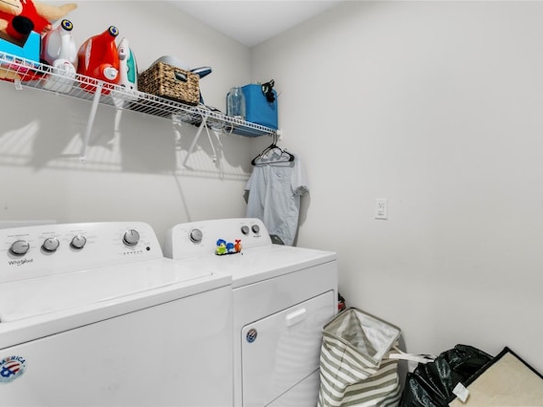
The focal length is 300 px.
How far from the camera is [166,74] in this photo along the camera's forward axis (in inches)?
57.8

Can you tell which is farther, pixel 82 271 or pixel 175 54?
pixel 175 54

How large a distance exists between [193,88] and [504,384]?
190cm

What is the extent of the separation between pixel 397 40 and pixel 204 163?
1.36 metres

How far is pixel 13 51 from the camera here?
1130mm

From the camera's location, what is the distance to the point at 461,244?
144cm

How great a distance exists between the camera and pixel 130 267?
1240 mm

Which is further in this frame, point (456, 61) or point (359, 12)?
point (359, 12)

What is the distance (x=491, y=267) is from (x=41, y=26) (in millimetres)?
2219

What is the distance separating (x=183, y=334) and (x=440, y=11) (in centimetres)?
185

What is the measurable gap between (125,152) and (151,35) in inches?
28.5

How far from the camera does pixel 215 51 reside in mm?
2143

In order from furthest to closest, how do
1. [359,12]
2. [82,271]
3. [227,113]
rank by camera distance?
1. [227,113]
2. [359,12]
3. [82,271]

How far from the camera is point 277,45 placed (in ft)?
7.35

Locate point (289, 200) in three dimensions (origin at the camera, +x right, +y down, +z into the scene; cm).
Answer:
(12, -2, 204)

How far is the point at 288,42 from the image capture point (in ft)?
7.12

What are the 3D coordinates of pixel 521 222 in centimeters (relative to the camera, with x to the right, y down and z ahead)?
(106, 8, 129)

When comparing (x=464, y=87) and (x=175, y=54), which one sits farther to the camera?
(x=175, y=54)

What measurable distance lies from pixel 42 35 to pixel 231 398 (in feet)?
5.42

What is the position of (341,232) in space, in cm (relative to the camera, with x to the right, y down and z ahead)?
(43, 18, 187)

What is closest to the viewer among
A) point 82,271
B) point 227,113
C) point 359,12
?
point 82,271

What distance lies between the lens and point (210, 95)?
6.88 ft

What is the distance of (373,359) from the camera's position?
130cm
